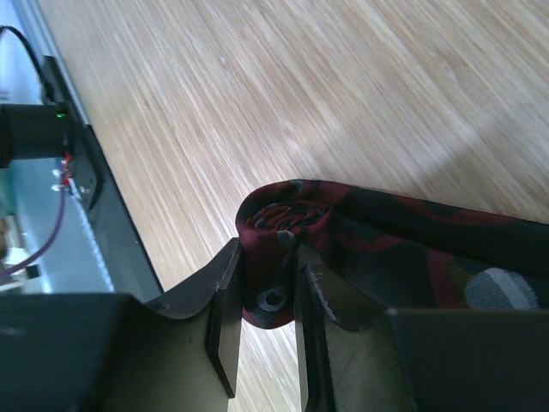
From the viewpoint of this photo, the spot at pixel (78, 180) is 40.1 centimetres away.
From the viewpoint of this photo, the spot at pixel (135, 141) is 30.3 centimetres away.
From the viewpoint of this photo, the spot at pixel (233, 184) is 21.5 centimetres away.
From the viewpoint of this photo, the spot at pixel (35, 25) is 43.9 centimetres away.
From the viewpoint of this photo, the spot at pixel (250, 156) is 19.9 centimetres away.
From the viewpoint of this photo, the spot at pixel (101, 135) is 35.6 centimetres away.
